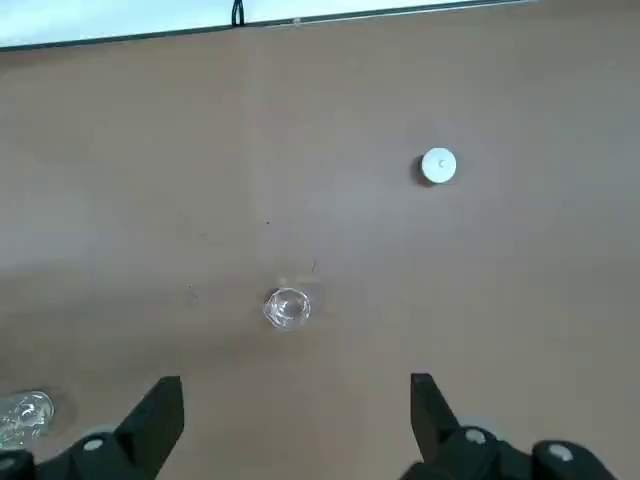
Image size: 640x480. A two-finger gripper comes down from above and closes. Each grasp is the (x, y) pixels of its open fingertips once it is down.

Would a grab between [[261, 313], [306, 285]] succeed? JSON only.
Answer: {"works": true}

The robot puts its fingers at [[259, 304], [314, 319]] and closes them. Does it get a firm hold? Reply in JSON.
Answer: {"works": true}

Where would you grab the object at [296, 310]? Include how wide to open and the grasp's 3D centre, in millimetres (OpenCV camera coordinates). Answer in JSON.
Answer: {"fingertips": [[262, 297], [314, 316]], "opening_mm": 85, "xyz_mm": [-50, 101, 599]}

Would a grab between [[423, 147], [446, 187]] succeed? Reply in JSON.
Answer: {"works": true}

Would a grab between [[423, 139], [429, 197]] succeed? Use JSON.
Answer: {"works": true}

